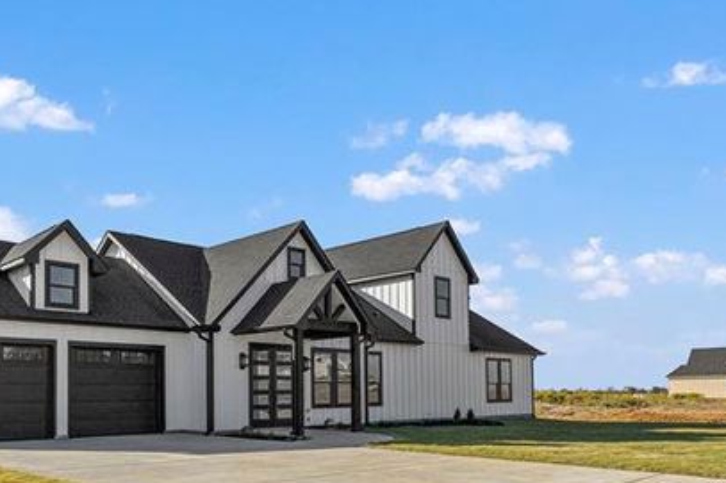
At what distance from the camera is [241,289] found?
23.4m

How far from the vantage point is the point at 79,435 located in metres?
19.8

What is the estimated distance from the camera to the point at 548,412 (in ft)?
138

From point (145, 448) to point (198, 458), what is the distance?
2.82 meters

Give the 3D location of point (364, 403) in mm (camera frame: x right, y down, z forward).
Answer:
(-7, 5663, 26086)

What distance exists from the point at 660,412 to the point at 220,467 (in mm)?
34733

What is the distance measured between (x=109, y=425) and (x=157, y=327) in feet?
10.2

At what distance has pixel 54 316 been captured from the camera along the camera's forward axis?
19.8 m

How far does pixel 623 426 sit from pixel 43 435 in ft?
63.4

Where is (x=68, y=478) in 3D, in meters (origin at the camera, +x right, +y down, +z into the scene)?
(-4.51, 3.64, 11.10)

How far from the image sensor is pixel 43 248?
787 inches

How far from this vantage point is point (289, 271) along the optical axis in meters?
25.1

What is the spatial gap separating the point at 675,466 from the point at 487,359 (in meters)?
18.4

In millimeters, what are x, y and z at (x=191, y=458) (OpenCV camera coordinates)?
(-3370, 4281, 14439)

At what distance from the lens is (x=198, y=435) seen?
69.8 ft

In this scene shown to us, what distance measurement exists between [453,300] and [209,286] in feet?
33.1

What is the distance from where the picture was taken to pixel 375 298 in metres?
29.5

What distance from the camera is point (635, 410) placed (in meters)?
43.4
